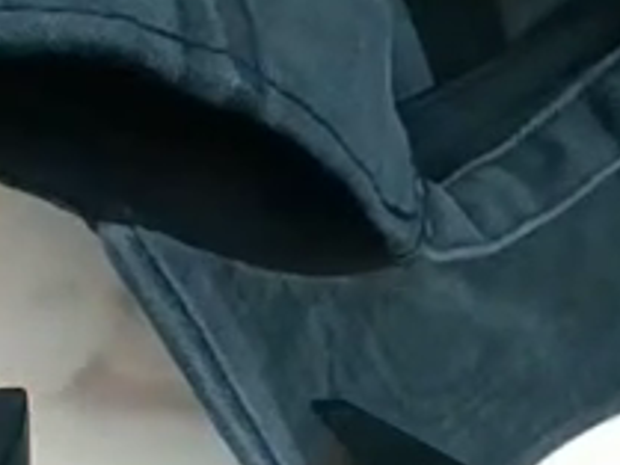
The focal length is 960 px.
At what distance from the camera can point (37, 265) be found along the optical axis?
0.595 feet

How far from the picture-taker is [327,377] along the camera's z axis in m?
0.164

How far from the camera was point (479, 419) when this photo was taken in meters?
0.194

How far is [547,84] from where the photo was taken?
7.42 inches

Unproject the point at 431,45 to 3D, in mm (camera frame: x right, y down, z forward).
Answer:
(21, -35, 189)

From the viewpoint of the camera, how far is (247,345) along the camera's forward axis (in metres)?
0.148

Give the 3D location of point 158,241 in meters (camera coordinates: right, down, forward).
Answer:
(-0.021, 0.001, 0.132)

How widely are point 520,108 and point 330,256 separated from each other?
0.063 m

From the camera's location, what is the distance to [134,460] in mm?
209

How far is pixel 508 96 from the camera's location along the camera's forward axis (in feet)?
0.619

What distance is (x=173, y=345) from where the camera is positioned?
141 millimetres

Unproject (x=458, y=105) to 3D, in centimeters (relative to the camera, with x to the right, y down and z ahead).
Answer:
(2.6, -2.3, 18.9)

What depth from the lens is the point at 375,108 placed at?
0.139 metres

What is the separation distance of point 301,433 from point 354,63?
0.062 m
